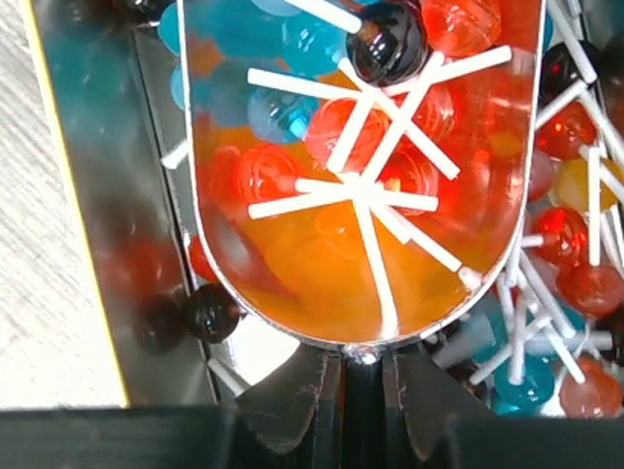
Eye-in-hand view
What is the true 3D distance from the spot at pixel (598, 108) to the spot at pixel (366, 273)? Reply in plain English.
The distance is about 69 mm.

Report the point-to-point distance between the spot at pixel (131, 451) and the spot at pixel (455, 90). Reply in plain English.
My estimate is 96 mm.

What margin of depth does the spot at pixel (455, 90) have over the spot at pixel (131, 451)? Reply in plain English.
79 mm, approximately.

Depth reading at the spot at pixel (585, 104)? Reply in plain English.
The camera is 131 mm from the spot at pixel (585, 104).

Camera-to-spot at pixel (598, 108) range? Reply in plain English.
It's roughly 133 mm from the lens.

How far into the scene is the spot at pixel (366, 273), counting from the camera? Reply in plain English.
Somewhere near 116 mm.

